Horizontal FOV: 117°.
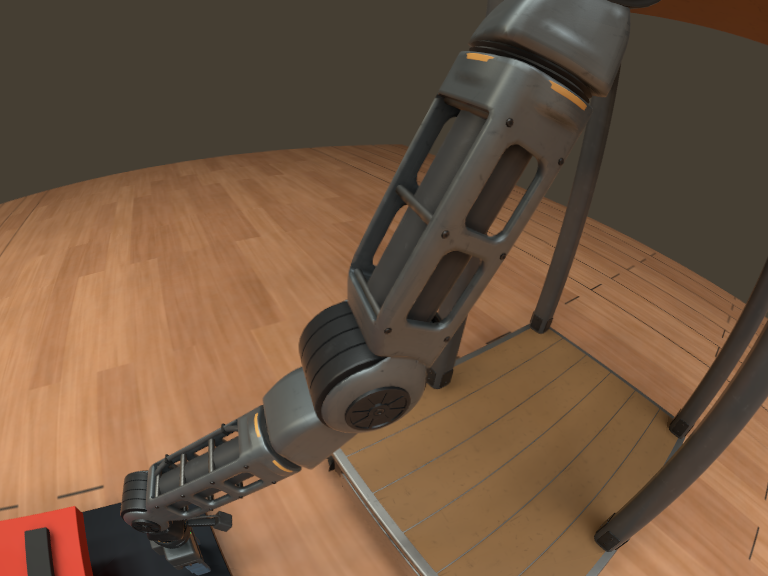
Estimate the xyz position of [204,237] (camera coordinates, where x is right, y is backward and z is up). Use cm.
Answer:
(-88.4, -169.2, 24.9)

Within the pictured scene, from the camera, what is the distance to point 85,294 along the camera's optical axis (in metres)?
1.18

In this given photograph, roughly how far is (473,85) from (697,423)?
4.334 ft

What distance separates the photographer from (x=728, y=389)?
30.3 centimetres

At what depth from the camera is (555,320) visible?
1.35 meters

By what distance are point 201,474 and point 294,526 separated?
0.39m

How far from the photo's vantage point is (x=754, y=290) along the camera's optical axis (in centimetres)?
49.6

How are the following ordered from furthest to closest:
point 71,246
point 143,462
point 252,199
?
point 252,199 → point 71,246 → point 143,462

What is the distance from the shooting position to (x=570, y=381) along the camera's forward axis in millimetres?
854

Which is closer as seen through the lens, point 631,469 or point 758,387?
point 758,387

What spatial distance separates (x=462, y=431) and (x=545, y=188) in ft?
1.96

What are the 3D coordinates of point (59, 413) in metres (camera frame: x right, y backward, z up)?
(-0.886, -0.713, -0.343)

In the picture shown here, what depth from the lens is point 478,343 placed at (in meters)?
1.19

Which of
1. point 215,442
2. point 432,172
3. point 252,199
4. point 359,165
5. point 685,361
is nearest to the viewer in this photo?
point 432,172

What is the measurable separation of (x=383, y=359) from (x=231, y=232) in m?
1.70

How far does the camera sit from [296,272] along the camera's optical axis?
147.8 cm

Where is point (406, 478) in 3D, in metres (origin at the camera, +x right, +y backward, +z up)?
(0.040, -0.610, -0.340)

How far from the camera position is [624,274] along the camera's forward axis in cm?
180.0

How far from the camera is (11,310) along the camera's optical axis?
3.307 feet

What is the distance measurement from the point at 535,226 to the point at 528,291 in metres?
0.93

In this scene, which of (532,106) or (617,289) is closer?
(532,106)

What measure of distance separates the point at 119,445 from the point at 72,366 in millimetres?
392

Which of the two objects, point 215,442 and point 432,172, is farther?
point 215,442
